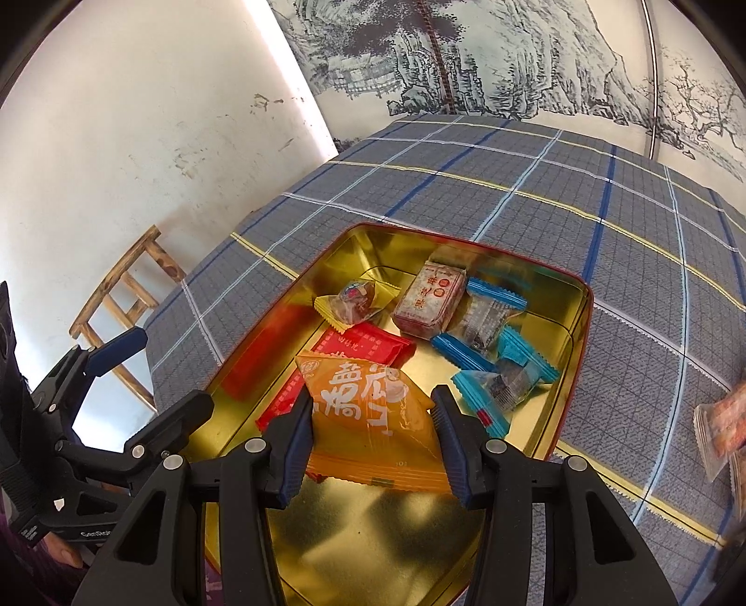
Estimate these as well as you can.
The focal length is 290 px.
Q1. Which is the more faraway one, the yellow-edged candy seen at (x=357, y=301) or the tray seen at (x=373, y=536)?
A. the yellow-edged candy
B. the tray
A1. A

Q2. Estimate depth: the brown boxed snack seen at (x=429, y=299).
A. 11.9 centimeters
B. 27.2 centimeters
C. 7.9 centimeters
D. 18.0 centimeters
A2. D

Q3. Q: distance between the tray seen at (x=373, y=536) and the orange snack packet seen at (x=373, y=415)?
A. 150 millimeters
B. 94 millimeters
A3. B

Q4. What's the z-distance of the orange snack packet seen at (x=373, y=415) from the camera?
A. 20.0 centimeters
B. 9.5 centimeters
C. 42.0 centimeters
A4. B

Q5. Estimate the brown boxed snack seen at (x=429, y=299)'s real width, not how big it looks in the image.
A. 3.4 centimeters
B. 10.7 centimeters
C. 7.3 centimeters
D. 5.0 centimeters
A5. A

